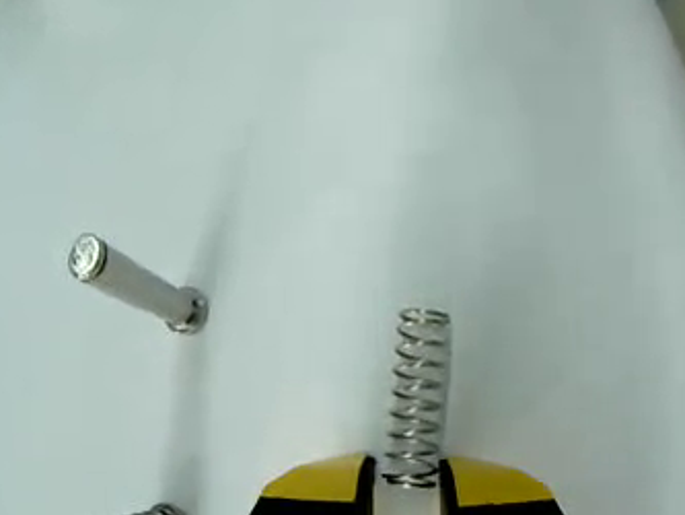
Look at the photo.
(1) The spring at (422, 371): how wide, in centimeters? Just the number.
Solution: 1.5
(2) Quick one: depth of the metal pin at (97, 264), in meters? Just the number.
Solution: 0.084
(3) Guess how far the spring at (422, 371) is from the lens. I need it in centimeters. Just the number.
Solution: 12.5
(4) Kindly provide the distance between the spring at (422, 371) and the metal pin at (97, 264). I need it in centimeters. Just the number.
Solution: 9.2
